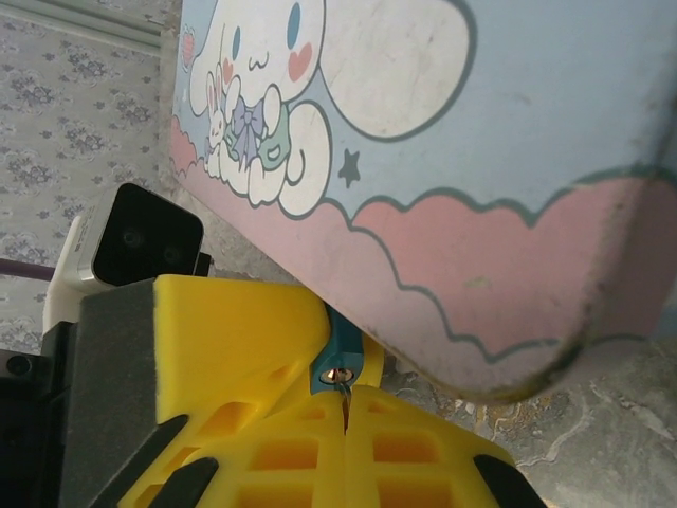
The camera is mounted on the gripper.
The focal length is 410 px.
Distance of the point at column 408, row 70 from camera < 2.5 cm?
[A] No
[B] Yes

A

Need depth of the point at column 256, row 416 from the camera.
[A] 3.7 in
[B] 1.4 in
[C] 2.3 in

A

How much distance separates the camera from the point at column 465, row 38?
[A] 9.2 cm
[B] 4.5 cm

B

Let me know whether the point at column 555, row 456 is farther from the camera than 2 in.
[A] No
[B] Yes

B

